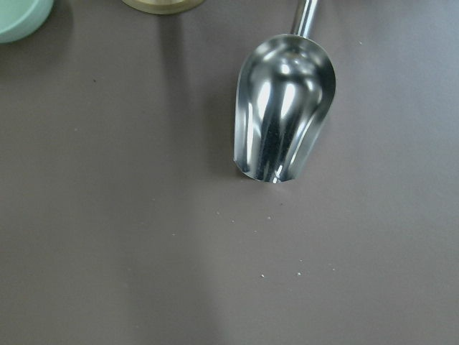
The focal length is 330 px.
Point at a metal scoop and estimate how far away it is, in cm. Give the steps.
Position in the image: (285, 86)
Opposite edges: (274, 183), (294, 19)
Apparent span = √((294 − 274)² + (183 − 19)²) = 165 px
Real span ≈ 17.1 cm
Depth = focal length × real span ÷ apparent span = 330 × 17.1 ÷ 165 = 34.2 cm
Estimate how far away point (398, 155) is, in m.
0.371
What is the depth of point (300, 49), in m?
0.333
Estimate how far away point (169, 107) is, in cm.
37.1
